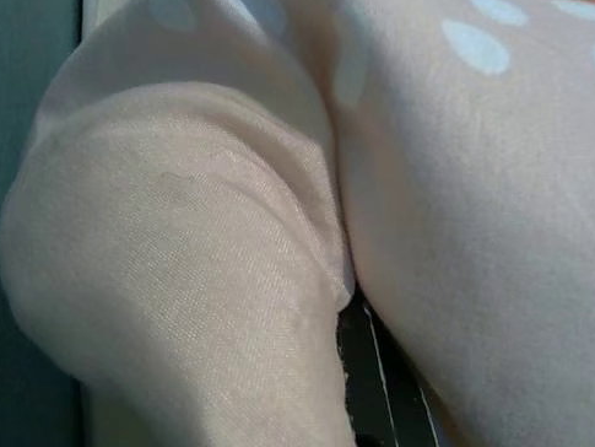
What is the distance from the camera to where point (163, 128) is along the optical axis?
0.078 meters

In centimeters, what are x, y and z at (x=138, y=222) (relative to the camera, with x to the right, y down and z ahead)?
(-2.1, 0.0, 6.5)

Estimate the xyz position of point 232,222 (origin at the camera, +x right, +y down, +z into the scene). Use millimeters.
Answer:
(-9, 0, 67)

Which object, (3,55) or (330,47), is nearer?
(330,47)

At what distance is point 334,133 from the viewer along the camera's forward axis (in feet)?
0.274

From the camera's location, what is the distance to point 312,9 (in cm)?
8.1

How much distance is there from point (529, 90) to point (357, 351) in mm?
43

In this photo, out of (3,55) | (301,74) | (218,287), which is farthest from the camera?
(3,55)

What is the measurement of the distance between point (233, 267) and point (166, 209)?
13 millimetres

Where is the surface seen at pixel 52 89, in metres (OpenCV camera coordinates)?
(-0.050, -0.027, 0.099)

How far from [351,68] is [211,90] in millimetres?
24

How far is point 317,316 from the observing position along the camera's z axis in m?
0.065

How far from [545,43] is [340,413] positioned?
0.212 feet

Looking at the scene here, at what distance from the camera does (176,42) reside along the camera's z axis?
3.52 inches

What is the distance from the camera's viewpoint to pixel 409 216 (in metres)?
0.070

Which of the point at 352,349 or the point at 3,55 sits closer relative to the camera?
the point at 352,349

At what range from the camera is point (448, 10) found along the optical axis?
79 mm

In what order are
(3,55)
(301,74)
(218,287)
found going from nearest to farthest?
(218,287) < (301,74) < (3,55)

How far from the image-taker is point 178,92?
83 millimetres

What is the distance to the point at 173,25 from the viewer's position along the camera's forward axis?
88mm

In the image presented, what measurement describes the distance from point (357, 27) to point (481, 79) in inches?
0.76

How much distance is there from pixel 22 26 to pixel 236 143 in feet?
0.964

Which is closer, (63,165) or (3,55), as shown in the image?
(63,165)
